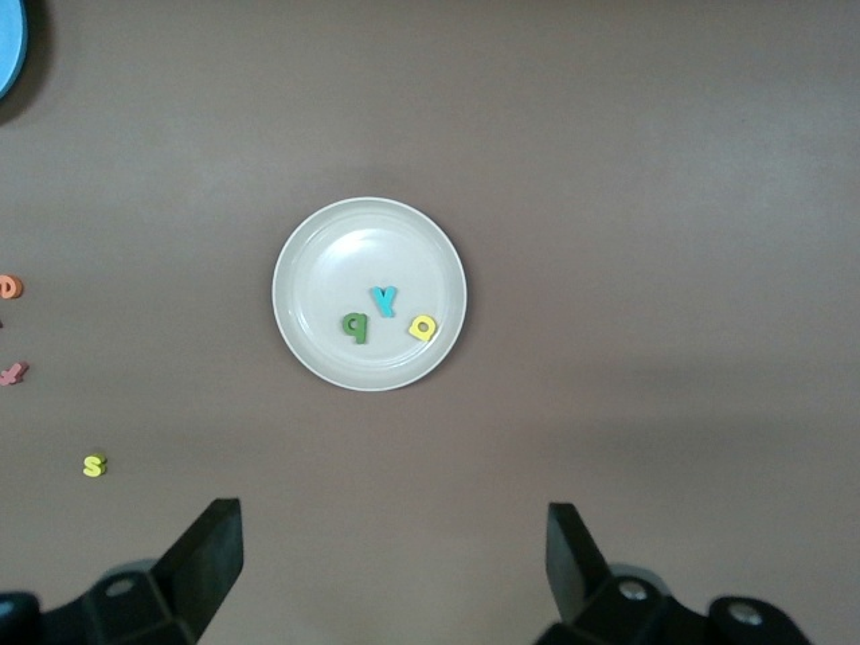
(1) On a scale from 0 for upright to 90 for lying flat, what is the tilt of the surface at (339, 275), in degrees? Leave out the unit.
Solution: 88
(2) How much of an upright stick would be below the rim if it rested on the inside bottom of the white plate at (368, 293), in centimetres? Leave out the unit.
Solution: 2
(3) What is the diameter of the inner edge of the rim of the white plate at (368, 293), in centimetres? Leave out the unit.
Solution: 19
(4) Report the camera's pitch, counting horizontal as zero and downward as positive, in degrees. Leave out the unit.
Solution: 81
